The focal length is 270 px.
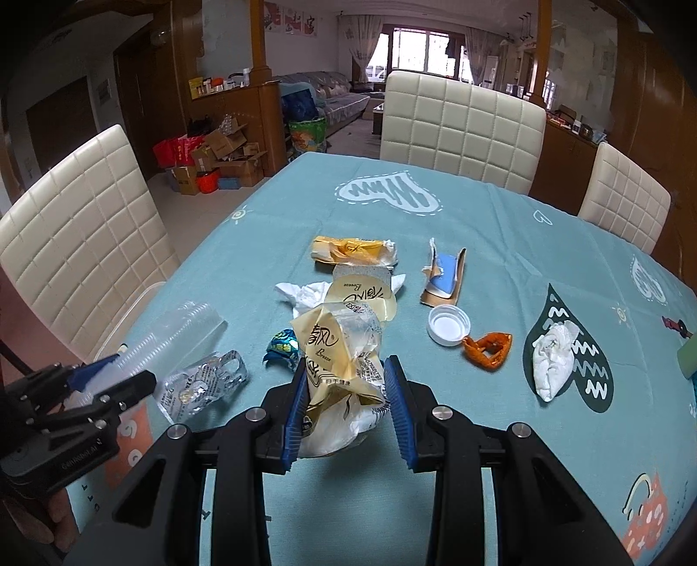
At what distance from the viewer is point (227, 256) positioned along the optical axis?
0.983 ft

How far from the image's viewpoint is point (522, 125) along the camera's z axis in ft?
1.393

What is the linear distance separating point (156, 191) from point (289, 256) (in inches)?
117.92

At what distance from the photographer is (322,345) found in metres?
0.112

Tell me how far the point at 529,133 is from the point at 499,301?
1.612 feet

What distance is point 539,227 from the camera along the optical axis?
1.184 ft

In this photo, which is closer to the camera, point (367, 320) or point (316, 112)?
point (367, 320)

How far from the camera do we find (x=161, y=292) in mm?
264

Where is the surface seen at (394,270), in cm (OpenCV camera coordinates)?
(4.9, -2.7, 28.3)

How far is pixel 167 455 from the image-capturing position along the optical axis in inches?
2.01

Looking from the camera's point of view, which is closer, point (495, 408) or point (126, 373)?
point (126, 373)

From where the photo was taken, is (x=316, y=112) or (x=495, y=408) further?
(x=316, y=112)

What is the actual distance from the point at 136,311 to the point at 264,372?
44.8 centimetres

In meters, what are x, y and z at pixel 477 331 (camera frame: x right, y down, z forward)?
(0.123, 0.034, 0.232)

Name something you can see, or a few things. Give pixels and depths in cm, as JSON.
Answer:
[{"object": "crumpled yellowish wrapper", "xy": [340, 340], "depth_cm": 11.4}, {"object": "blister pack", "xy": [204, 383], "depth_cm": 16.1}, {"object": "teal tablecloth", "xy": [479, 227], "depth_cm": 34.5}]

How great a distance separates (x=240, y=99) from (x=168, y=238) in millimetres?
1864

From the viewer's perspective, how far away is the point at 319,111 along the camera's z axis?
2.295 meters

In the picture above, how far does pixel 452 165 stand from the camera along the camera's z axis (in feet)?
1.840
